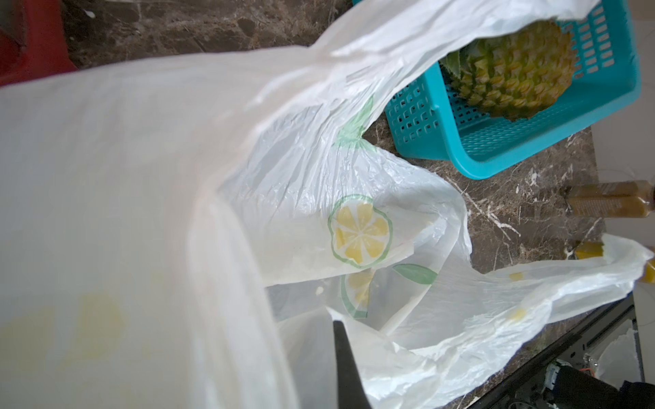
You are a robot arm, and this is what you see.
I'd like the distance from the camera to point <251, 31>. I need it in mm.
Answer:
Around 227 mm.
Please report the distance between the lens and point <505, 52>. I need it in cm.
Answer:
Its depth is about 23.7 cm.
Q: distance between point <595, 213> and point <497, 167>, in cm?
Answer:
~37.4 cm
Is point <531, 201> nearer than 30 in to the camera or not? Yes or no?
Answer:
Yes.
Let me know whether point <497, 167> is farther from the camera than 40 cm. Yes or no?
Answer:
No.
